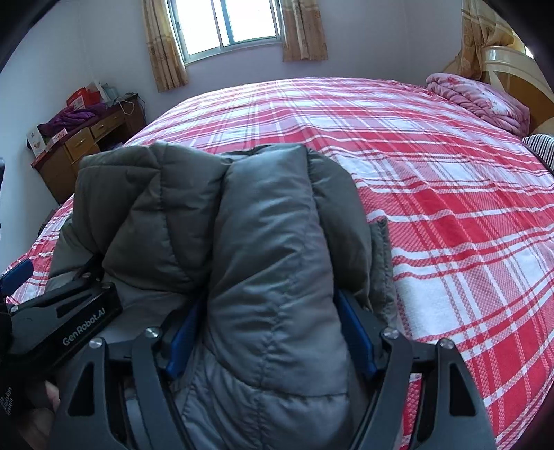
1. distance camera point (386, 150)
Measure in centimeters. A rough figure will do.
24 centimeters
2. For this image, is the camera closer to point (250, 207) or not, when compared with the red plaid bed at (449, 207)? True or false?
True
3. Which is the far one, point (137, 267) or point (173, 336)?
Point (137, 267)
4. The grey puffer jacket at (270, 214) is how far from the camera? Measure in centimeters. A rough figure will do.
10 centimeters
